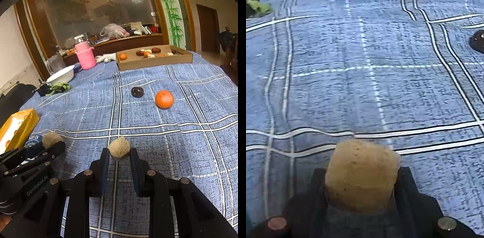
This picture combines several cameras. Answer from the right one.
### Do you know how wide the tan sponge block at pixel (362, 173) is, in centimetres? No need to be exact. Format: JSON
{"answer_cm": 3}

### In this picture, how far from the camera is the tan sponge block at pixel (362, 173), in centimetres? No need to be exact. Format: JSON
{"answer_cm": 10}

